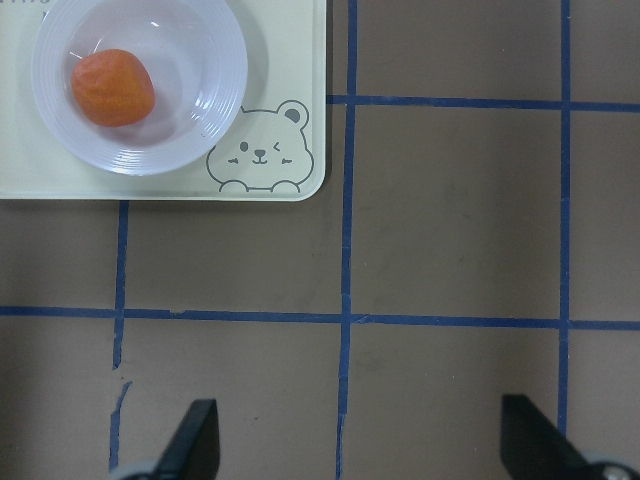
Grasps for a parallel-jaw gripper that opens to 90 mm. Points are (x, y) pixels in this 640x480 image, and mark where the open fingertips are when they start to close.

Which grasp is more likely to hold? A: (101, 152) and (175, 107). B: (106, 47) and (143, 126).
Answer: B

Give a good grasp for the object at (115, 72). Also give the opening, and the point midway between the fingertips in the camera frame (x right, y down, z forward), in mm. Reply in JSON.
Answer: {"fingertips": [[71, 104], [157, 78]], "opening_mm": 90, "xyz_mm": [-208, -149, 467]}

